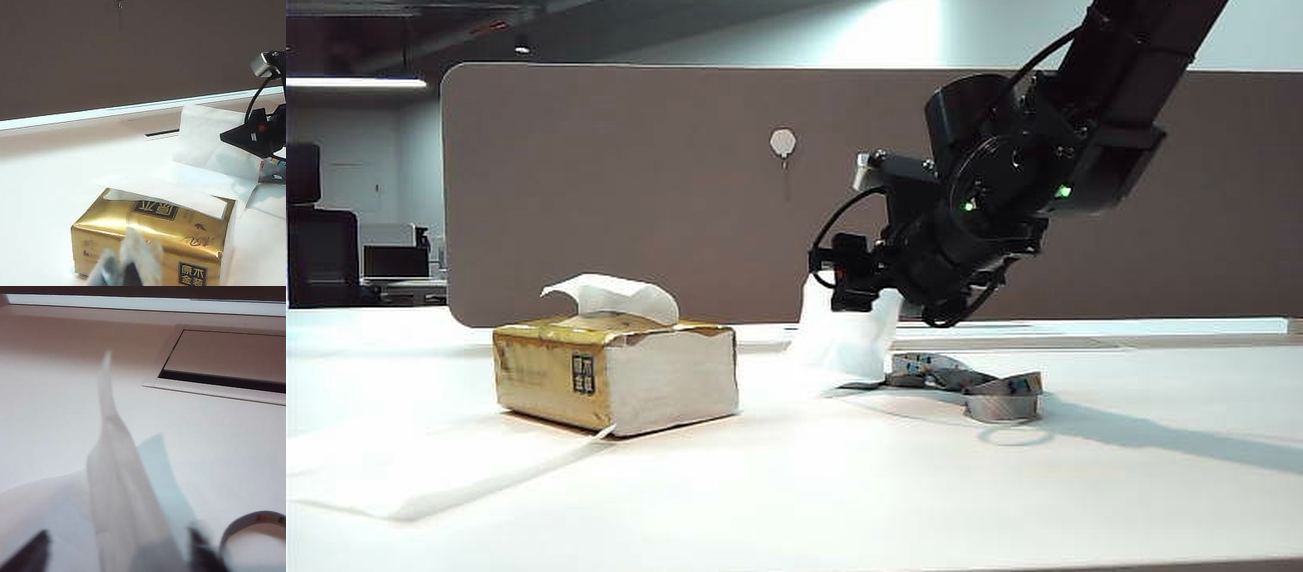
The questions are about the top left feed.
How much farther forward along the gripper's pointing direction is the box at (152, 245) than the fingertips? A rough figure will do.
16 cm or so.
